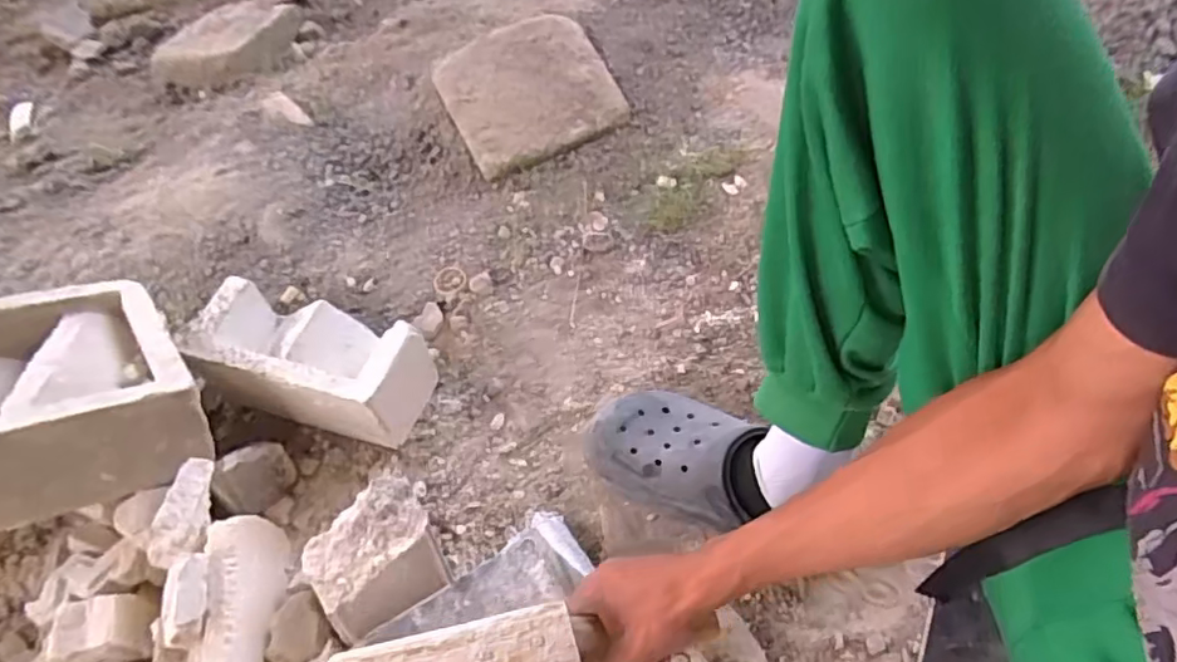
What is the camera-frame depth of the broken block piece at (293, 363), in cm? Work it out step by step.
Edges: (185, 328), (432, 395)
Real size across the view ≈ 26.2 cm
Size in the image = √((432 - 185)² + (395 - 328)²) = 256 px
Focal length ≈ 710 px
Distance from the camera = focal length × real size / size in the image = 710 × 26.2 / 256 = 72.7 cm
